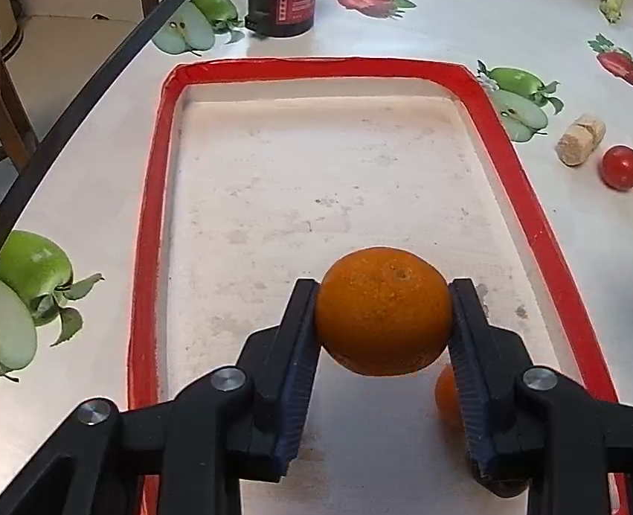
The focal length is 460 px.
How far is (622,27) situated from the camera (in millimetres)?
411

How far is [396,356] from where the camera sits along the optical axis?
109mm

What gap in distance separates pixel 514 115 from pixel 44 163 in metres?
0.331

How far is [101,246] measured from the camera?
0.234 meters

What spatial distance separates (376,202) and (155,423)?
201 millimetres

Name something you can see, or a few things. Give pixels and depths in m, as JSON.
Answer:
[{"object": "red-rimmed tray", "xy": [561, 281], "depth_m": 0.214}, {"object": "orange", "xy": [382, 309], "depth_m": 0.107}]

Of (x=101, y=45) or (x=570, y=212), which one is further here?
(x=101, y=45)

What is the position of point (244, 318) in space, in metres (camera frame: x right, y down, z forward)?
(-0.035, 0.030, 0.221)

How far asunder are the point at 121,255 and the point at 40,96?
5.080 feet

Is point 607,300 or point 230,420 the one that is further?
point 607,300

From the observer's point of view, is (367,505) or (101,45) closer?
(367,505)

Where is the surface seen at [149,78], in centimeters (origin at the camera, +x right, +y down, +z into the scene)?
(-12.0, -11.9, 28.8)

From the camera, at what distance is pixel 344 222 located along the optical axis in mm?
252

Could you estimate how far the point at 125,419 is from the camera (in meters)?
0.081

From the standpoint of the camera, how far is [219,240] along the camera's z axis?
0.242 meters

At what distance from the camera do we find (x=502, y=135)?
260 millimetres

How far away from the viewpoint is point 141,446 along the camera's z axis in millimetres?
76

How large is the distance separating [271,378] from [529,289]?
0.195 meters
